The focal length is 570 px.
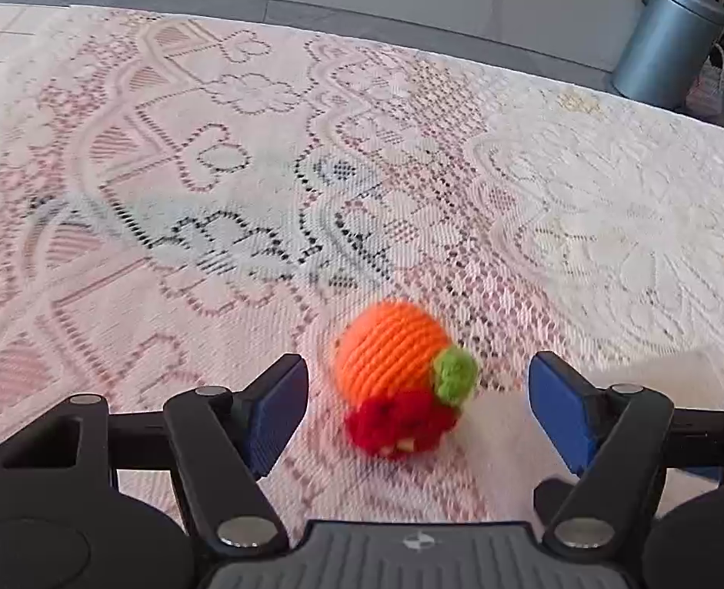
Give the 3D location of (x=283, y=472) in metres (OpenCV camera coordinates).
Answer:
(-0.027, 0.061, 0.189)

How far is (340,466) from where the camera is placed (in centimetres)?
19.5

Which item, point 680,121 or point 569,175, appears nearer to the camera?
point 569,175

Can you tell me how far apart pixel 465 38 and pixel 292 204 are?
146.4 cm

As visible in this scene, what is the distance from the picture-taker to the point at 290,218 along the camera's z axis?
0.272 m

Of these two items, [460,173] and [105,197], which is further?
[460,173]

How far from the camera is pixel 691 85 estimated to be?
56.79 inches

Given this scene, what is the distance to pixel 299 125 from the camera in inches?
12.74

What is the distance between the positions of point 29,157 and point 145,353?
14.0cm

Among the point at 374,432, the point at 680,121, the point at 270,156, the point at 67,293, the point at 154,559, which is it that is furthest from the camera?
the point at 680,121

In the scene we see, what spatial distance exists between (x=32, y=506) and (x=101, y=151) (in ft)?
0.822

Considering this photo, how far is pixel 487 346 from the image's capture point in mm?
244

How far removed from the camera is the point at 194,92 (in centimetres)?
32.4

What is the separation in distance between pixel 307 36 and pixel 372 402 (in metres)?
0.327

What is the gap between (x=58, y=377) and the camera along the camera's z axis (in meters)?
0.190

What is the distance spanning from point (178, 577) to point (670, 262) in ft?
1.102

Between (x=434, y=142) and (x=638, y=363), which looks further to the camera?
(x=434, y=142)

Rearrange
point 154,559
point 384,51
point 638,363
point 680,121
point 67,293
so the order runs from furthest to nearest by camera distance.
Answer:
point 680,121, point 384,51, point 638,363, point 67,293, point 154,559

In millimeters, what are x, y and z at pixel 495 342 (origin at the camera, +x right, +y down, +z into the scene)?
(58, 21, 247)

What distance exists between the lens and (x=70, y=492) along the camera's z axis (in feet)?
0.222

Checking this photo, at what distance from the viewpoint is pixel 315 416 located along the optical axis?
0.676 feet

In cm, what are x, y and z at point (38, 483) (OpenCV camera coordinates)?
(-4.5, 2.7, 6.8)

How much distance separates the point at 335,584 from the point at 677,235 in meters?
0.355
